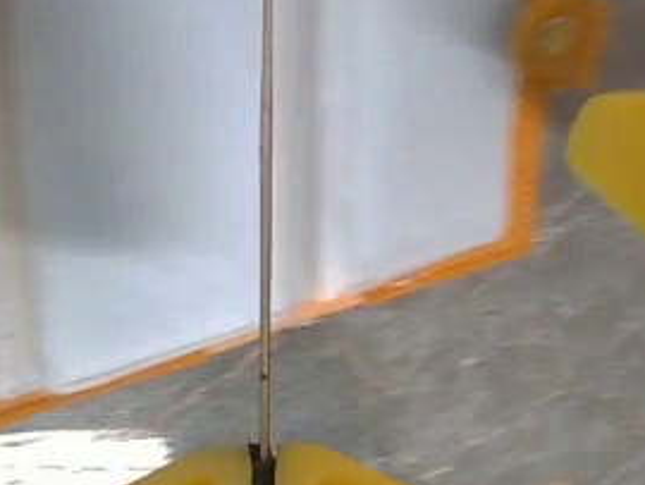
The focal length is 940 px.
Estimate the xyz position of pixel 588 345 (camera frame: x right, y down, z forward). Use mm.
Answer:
(79, 30, 292)

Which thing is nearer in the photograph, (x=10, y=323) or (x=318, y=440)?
(x=10, y=323)

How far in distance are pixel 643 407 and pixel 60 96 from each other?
23.7 centimetres

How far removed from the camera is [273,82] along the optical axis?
7.11 inches

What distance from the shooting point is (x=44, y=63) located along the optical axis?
149 mm

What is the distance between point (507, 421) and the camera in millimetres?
276

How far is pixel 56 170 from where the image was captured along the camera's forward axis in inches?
6.16

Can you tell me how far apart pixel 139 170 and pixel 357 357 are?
8.6cm

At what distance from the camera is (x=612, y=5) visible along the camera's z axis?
25.6cm

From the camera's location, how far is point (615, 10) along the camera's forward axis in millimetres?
257

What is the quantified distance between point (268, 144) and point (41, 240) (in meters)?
0.049

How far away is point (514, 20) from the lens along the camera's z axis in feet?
0.719

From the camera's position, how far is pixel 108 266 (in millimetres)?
167

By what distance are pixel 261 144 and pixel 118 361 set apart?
0.049m

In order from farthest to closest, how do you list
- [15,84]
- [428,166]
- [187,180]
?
[428,166], [187,180], [15,84]

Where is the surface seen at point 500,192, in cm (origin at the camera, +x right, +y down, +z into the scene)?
(4.3, -1.3, 23.4)

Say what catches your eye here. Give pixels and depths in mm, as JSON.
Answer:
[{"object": "thin credit card", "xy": [268, 170], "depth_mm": 186}]

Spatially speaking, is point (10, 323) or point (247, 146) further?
point (247, 146)
